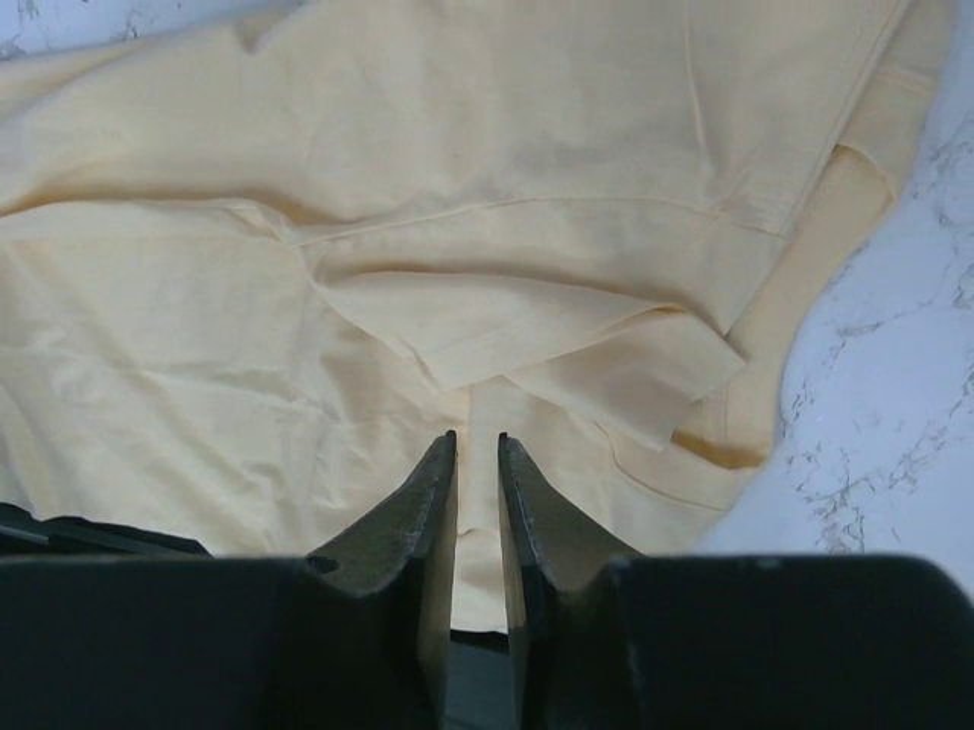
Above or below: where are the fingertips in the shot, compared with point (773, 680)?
Above.
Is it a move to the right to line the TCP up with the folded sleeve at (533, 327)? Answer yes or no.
Yes.
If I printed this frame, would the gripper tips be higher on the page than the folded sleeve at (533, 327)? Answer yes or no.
No.
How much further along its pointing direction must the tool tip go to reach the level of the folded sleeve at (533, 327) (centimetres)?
Approx. 10.5cm.
